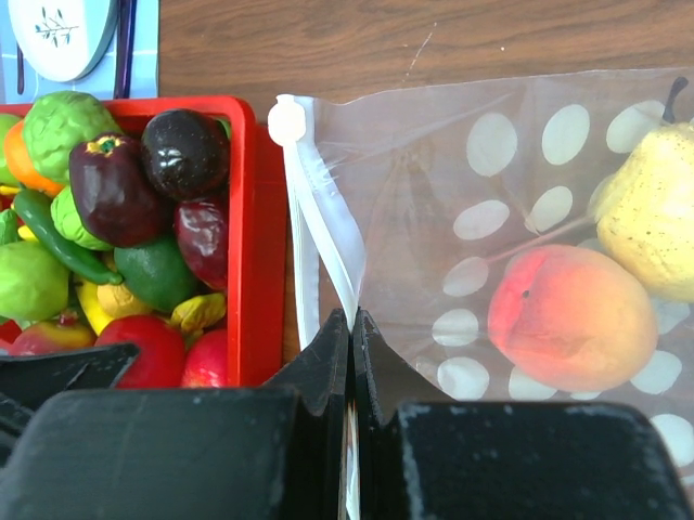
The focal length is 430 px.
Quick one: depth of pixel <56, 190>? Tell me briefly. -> The estimated depth of pixel <56, 190> from the camera is 39 cm.
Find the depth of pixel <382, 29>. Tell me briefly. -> From the lens, pixel <382, 29> is about 32 cm away.
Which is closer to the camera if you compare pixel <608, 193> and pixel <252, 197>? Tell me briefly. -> Of pixel <608, 193> and pixel <252, 197>, the one in front from the camera's view is pixel <608, 193>.
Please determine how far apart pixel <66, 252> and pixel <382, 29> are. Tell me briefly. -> Measured in 3D, the distance from pixel <66, 252> to pixel <382, 29> is 34 cm.
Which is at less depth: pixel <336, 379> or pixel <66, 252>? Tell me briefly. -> Comparing pixel <336, 379> with pixel <66, 252>, the nearer to the camera is pixel <336, 379>.
